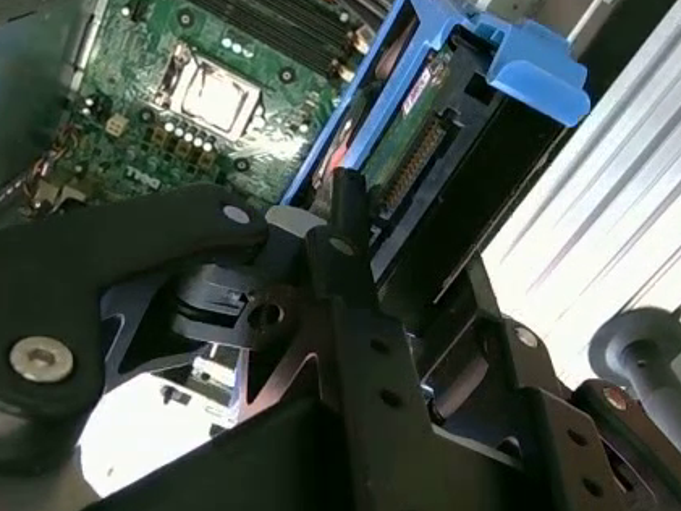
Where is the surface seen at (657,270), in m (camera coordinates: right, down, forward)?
(0.259, 0.013, 0.520)

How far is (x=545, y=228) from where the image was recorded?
50.4 cm

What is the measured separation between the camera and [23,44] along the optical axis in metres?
0.35

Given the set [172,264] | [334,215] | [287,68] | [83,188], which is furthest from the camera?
[83,188]

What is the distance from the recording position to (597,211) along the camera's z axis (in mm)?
494

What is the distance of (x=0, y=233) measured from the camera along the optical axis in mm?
82

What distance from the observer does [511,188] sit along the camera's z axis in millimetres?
133

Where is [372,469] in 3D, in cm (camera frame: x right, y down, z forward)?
(0.4, 2.4, 7.0)

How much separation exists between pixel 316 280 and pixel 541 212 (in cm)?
42.1

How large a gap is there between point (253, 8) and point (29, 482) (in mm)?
393

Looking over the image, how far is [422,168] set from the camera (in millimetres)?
136

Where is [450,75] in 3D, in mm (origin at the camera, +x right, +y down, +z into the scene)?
(23, -37, 134)

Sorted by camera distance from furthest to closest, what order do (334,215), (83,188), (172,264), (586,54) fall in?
1. (83,188)
2. (586,54)
3. (334,215)
4. (172,264)

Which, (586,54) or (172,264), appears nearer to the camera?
(172,264)

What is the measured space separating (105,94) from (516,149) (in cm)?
39.3

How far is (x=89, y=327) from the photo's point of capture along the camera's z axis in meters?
0.08

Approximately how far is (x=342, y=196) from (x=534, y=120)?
1.70 inches

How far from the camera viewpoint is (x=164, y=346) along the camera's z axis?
0.10 m

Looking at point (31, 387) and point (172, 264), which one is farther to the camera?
point (172, 264)

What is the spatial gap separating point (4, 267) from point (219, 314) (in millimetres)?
43

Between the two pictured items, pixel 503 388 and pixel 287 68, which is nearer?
pixel 503 388

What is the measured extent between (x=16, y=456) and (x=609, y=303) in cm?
53.7

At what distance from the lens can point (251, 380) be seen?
108mm
